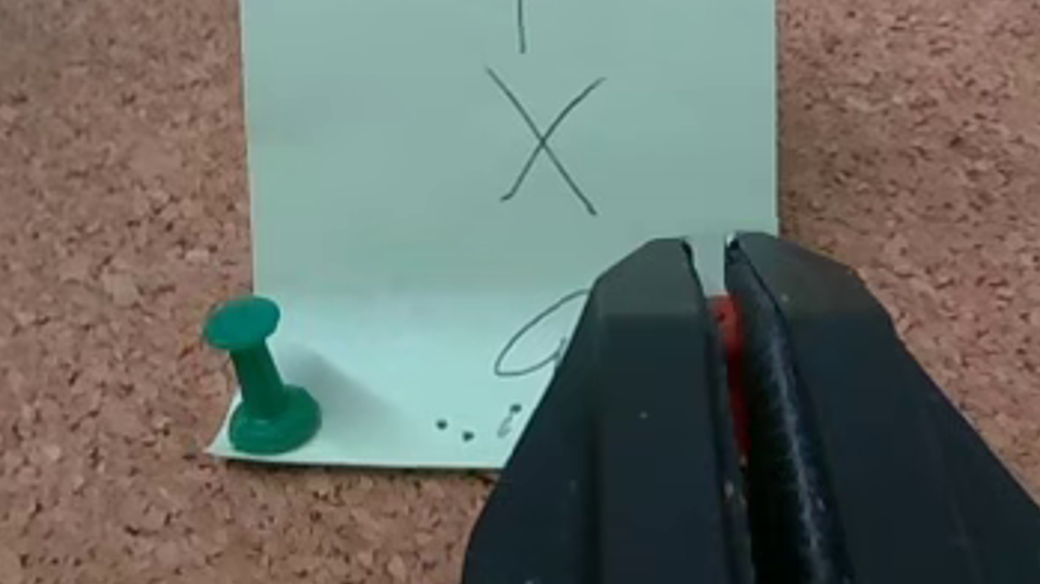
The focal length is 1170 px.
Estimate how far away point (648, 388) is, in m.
0.07
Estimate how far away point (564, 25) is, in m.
0.11
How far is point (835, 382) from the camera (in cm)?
7.3
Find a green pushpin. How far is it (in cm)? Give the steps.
Pixel: (272, 421)
Edge pixels: (243, 298), (281, 451)
Size in the image = sqrt((281 - 243)**2 + (451 - 298)**2) = 158 px
True size ~ 1.4 cm
Depth = focal length * true size / size in the image = 1170 * 1.4 / 158 = 10.4 cm
